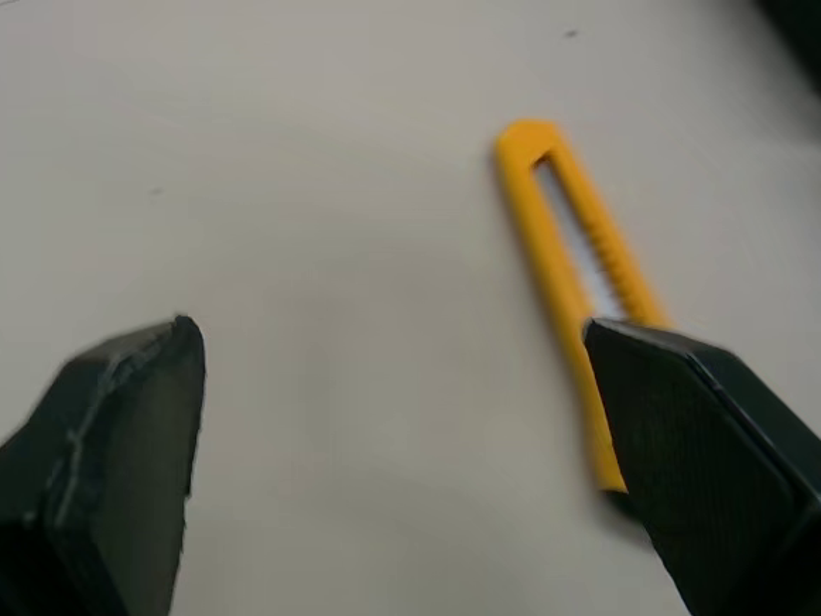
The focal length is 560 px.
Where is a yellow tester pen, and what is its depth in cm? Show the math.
Location: (584, 264)
Opposite edges: (553, 320), (648, 289)
Size in the image = sqrt((648 - 553)^2 + (320 - 289)^2) = 100 px
Physical size ≈ 2.9 cm
Depth = focal length * physical size / size in the image = 560 * 2.9 / 100 = 16.2 cm
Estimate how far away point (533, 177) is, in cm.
18.6
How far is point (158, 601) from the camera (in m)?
0.070
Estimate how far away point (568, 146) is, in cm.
19.1
